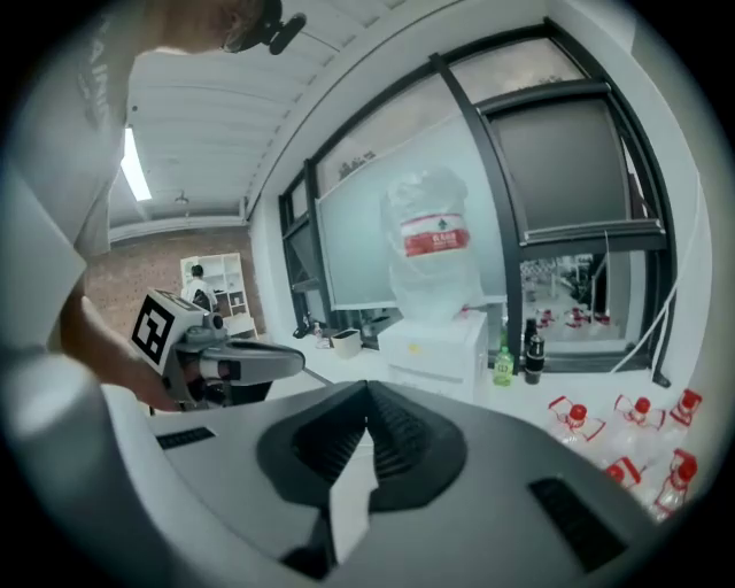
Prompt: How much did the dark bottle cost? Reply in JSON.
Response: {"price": null, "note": "can't tell from the photo"}

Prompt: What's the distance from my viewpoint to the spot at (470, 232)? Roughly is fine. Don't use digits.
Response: Eighty-nine centimetres.

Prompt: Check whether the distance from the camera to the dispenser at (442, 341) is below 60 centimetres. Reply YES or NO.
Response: YES.

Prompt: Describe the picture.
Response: A fisheye view from a gripper shows a room with large dark-framed windows, a big clear water jug on a white unit, several bottles including clear ones with red caps, a person close by on the left holding a device with a black-and-white marker, and another person in the background near white shelves.

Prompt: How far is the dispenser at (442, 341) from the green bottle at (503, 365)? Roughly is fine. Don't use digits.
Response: Sixty-one centimetres.

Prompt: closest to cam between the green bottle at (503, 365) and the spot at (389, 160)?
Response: The green bottle at (503, 365).

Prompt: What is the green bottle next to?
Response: A dark bottle

